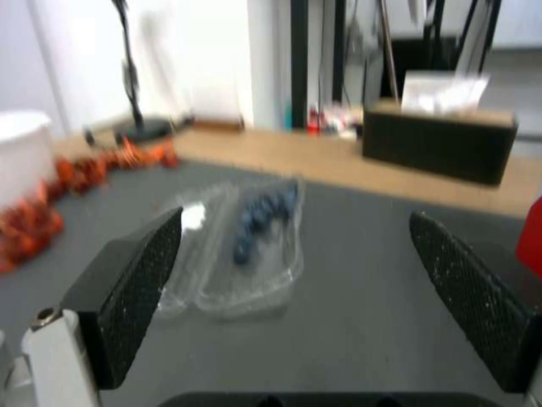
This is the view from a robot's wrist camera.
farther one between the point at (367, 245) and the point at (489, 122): the point at (489, 122)
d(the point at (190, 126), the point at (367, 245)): 61.6 centimetres
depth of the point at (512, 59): 192.6 centimetres
